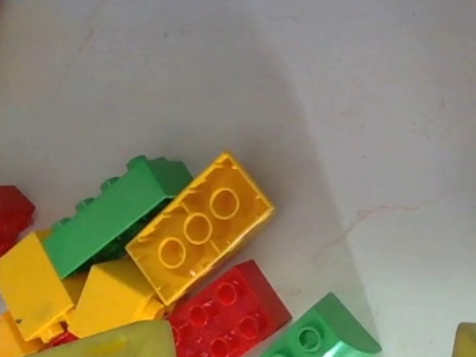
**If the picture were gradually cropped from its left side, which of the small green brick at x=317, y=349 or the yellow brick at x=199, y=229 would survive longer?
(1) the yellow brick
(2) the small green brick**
(2) the small green brick

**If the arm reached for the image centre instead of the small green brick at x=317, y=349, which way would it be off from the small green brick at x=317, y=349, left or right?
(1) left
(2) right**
(1) left

